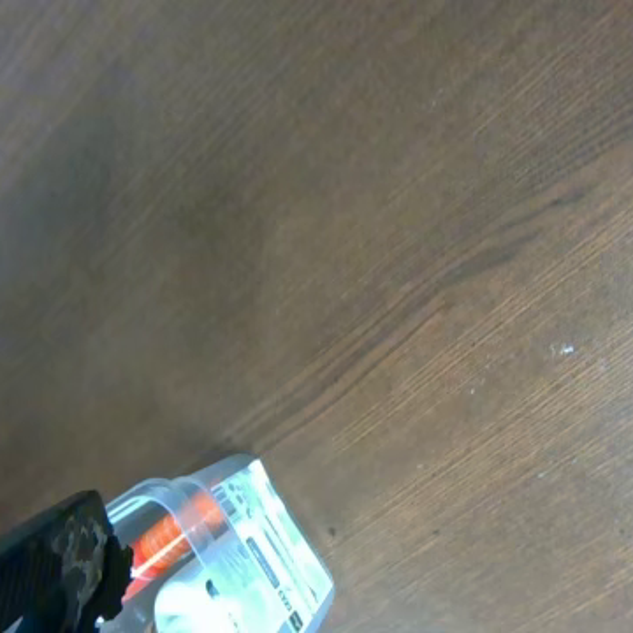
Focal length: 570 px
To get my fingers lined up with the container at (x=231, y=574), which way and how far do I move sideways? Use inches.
left by 3.1

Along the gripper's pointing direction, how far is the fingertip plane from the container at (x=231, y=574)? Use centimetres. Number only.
13.5

